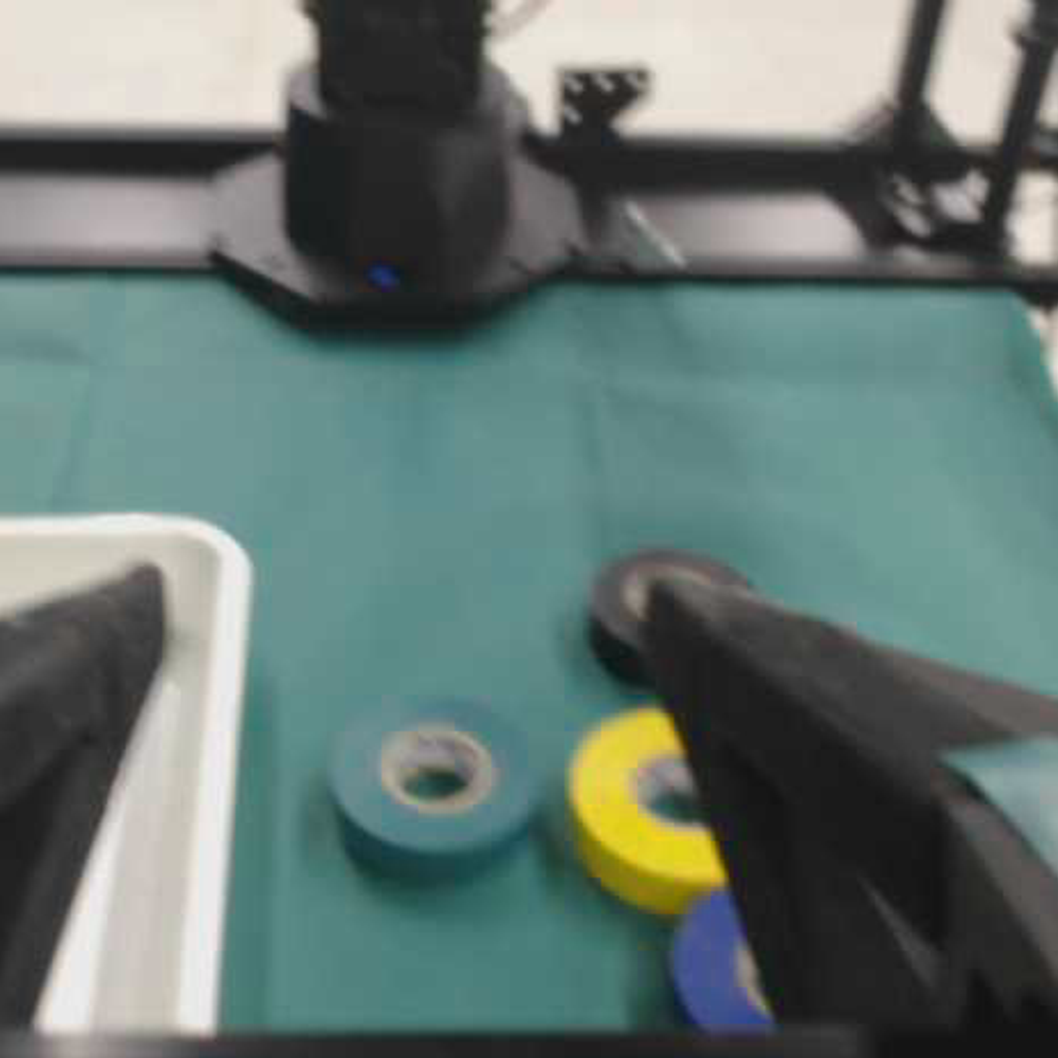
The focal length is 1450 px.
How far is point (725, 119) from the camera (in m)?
2.575
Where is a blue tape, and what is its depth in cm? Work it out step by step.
Location: (455, 828)
Edges: (340, 813), (530, 765)
Apparent span = sqrt((530 - 340)^2 + (813 - 765)^2) = 196 px
Physical span: about 6.7 cm
Depth = focal length * physical span / apparent span = 1450 * 6.7 / 196 = 49.6 cm
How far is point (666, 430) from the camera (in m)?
0.694
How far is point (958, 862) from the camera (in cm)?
9.5
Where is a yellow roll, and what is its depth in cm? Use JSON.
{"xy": [654, 862], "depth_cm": 46.5}
